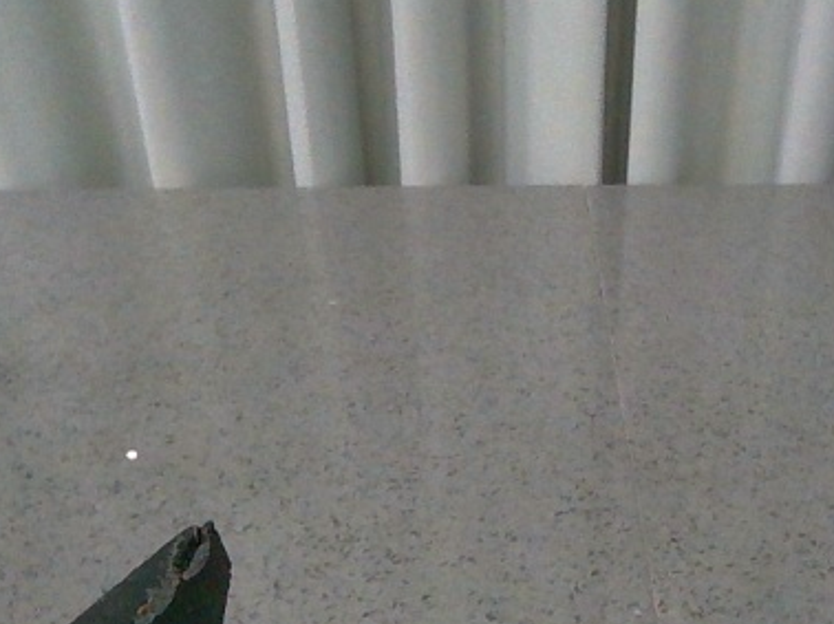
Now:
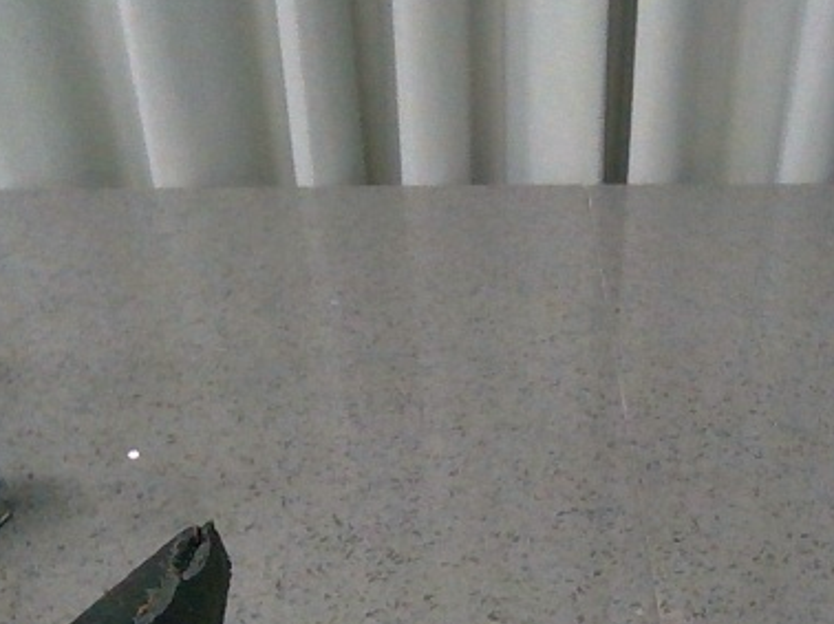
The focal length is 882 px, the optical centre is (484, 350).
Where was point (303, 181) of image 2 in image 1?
[302, 182]
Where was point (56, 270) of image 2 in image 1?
[55, 271]
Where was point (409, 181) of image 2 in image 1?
[408, 182]
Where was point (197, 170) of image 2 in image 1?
[196, 172]
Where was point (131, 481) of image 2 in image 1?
[129, 481]
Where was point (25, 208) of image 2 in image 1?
[24, 209]
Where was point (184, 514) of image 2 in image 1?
[182, 514]
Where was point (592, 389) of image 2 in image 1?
[590, 389]
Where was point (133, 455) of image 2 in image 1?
[131, 455]
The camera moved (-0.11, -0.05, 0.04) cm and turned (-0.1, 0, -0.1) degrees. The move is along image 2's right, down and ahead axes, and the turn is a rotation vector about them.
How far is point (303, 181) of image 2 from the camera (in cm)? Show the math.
In image 1: (302, 182)
Lens distortion: small
With the camera's turn undone = (302, 182) rotated by (0.1, 0, 0.1) degrees = (302, 180)
Disparity in x = 302 − 303 = -1 px, too small to triangulate
Depth ≈ 70.0 cm
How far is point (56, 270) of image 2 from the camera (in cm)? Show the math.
In image 1: (55, 271)
Lens distortion: small
With the camera's turn undone = (55, 271) rotated by (0.1, 0, 0.1) degrees = (55, 269)
Disparity in x = 55 − 56 = -1 px, too small to triangulate
Depth ≈ 55.5 cm
